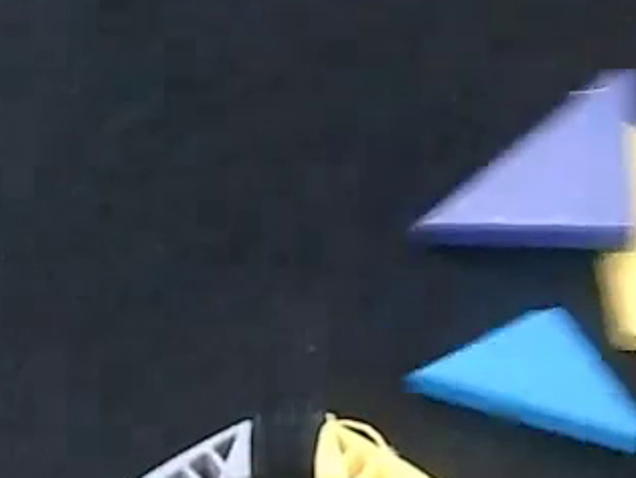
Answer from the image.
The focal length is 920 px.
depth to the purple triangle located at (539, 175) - 21 cm
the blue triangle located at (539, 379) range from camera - 19 cm
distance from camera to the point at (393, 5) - 25 cm
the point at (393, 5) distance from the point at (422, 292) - 9 cm
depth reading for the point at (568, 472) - 19 cm
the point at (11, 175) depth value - 22 cm
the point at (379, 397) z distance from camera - 19 cm
